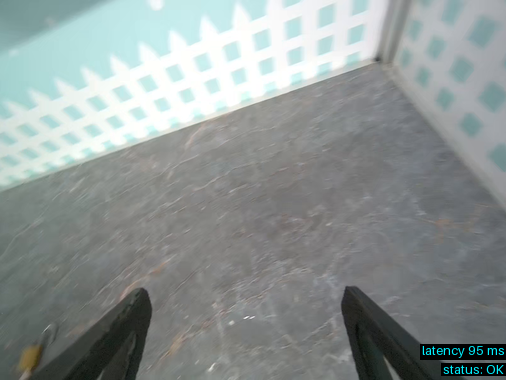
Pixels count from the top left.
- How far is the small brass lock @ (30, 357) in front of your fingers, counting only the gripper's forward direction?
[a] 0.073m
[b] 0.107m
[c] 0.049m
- b
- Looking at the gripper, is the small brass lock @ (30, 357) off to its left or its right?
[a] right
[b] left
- b
